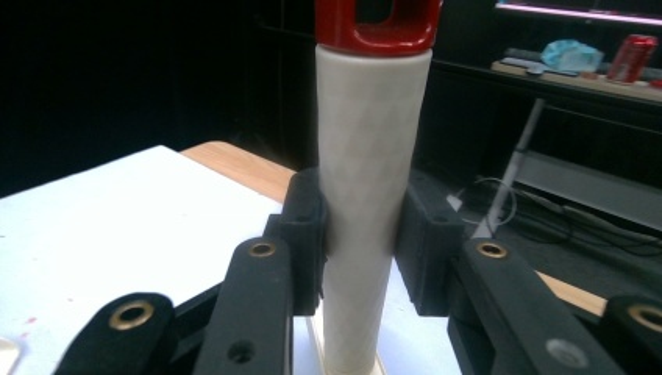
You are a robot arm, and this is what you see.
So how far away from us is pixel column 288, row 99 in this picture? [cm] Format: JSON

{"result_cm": 136.8}

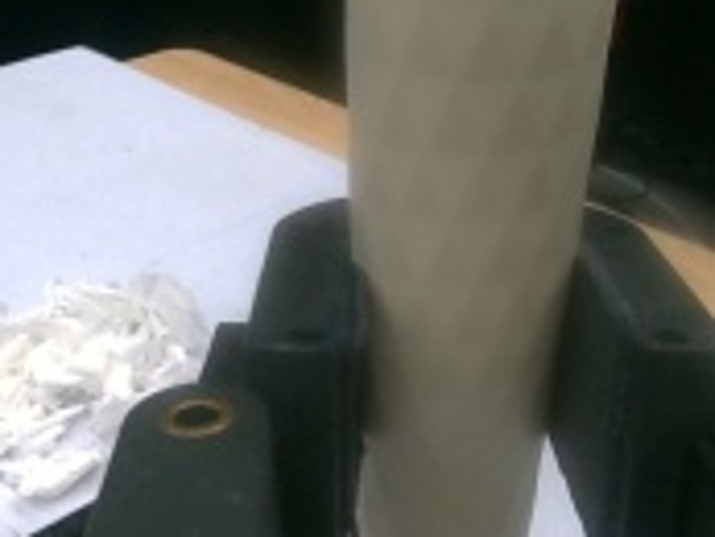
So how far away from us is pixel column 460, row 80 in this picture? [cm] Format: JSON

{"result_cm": 7.4}

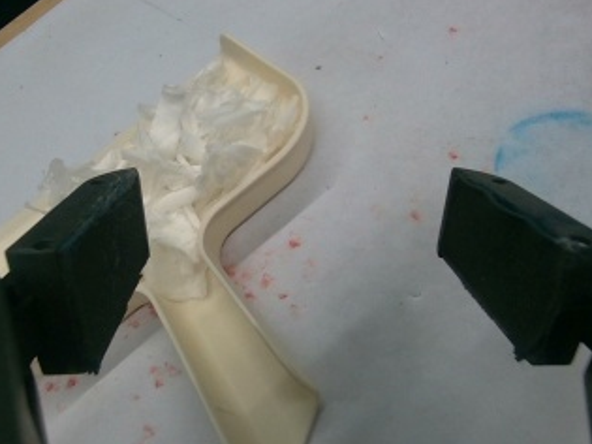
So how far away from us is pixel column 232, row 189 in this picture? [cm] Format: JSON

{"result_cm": 15.7}

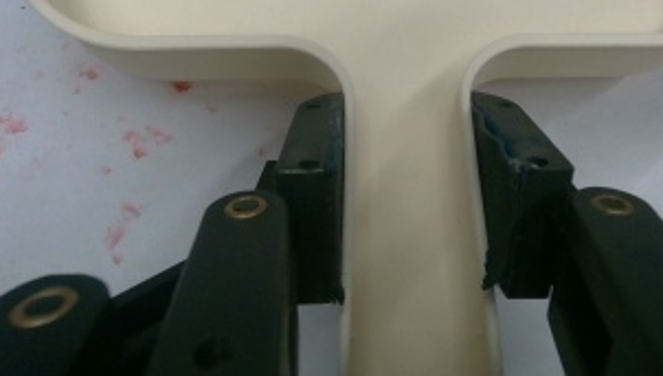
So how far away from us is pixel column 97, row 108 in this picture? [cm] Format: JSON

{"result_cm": 13.6}

